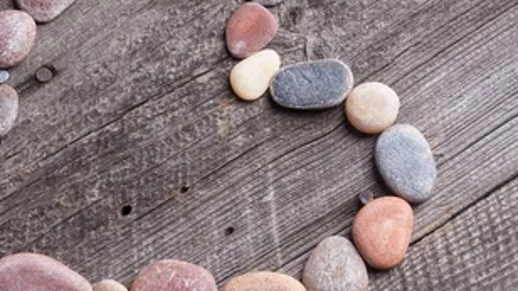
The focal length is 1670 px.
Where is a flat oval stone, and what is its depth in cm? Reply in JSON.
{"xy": [36, 288], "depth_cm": 61.7}
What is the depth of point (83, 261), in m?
0.625
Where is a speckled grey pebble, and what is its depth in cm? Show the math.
Location: (311, 84)
Edge pixels: (271, 89), (352, 78)
Size in pixels = √((352 − 271)² + (89 − 78)²) = 82 px
Physical size ≈ 3.1 cm
Depth = focal length × physical size ÷ size in pixels = 1670 × 3.1 ÷ 82 = 63.1 cm
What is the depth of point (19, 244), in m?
0.627
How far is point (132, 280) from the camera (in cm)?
62.4
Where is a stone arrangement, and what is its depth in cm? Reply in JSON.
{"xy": [251, 81], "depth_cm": 62.8}
